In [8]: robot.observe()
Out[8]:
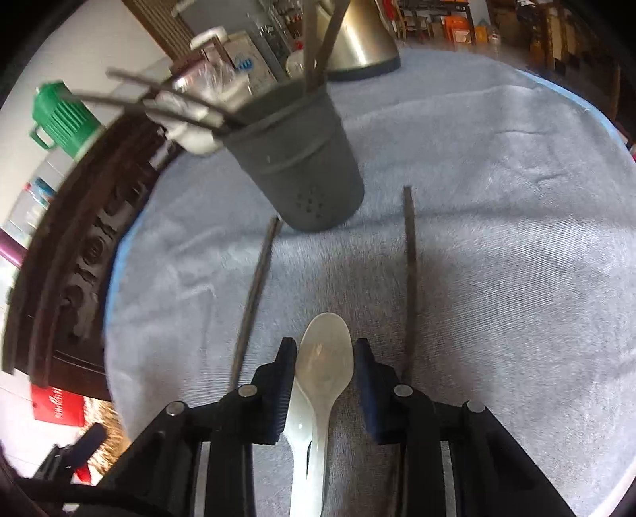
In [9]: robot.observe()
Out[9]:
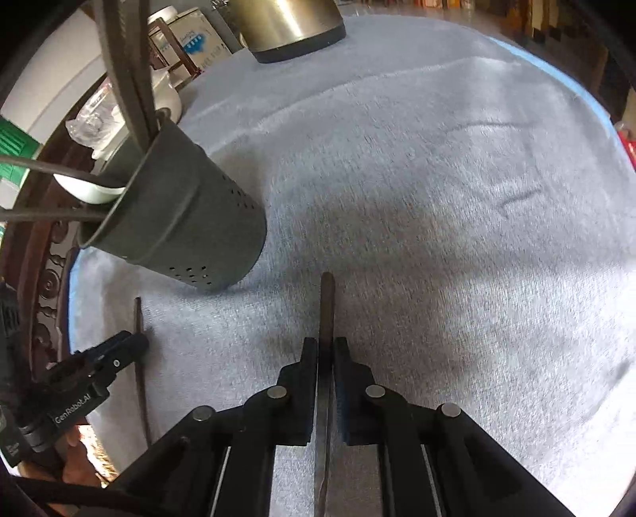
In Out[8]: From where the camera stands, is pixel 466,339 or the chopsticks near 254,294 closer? pixel 466,339
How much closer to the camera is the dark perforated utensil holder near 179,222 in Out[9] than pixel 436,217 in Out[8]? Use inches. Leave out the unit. 2.6
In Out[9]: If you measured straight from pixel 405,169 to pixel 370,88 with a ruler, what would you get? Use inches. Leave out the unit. 4.3
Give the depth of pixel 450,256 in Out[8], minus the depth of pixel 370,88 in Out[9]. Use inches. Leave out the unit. -1.2
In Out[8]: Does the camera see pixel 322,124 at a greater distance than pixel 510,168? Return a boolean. False
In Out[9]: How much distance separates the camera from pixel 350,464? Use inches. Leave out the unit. 4.1
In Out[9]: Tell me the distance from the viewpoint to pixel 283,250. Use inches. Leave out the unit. 5.9
